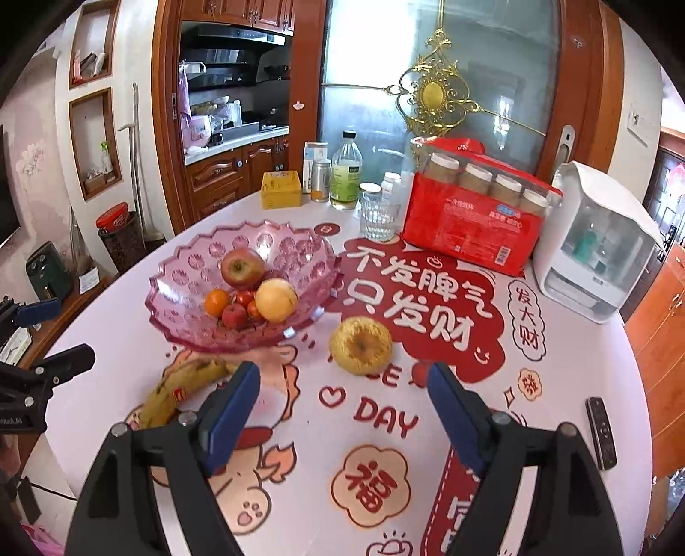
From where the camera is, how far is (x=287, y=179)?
652 millimetres

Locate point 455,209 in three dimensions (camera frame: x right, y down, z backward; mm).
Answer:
(207, -158, -438)

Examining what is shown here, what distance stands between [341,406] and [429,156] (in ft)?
1.433

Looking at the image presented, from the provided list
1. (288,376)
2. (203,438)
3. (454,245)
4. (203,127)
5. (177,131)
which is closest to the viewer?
(203,438)

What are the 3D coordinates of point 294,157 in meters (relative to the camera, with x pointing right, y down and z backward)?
(-0.145, -0.407, -0.693)

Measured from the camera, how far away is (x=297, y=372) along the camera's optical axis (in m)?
0.298

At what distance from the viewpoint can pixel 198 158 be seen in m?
1.087

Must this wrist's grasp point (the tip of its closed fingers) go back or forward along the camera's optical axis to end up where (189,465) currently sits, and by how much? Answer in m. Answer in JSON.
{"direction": "back", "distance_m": 0.076}

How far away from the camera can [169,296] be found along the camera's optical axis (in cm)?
30.3

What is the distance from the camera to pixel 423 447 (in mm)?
238

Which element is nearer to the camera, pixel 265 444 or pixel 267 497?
pixel 267 497

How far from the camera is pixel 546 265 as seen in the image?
1.369ft

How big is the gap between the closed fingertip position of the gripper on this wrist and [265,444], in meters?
0.175

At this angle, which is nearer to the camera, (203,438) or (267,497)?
(203,438)

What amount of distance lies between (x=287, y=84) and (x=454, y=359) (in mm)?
2246

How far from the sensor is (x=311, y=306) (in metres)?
0.316

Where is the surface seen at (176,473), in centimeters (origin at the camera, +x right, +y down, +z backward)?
(-4.7, 5.0, -4.9)

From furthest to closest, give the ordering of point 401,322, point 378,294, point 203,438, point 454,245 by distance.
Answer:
point 454,245 > point 378,294 > point 401,322 > point 203,438

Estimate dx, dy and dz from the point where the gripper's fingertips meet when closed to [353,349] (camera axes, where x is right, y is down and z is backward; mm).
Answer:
(9, 22, -146)

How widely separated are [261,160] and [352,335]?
1726 mm

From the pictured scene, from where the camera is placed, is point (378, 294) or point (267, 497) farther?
point (378, 294)

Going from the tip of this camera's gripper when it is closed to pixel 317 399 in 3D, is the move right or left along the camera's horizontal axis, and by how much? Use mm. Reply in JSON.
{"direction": "left", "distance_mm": 31}

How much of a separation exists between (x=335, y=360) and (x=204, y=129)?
1473 millimetres

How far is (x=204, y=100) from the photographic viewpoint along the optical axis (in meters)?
1.320

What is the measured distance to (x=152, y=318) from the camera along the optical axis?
246 mm

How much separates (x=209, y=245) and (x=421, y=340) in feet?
1.200

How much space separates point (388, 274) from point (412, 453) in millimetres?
297
